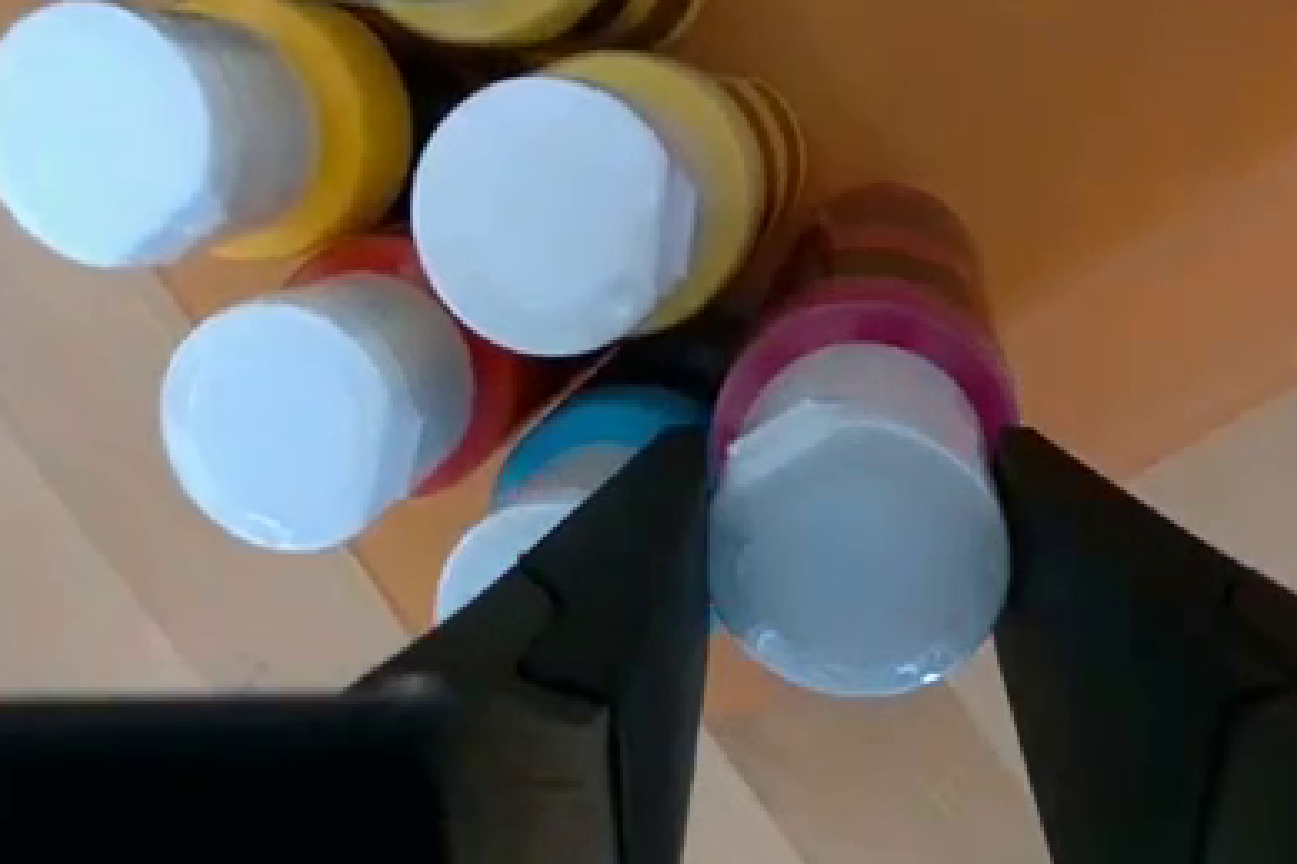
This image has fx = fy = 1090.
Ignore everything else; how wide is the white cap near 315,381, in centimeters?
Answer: 3.1 cm
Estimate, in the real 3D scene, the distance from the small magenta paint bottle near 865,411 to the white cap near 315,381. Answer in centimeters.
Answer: 5.7 cm
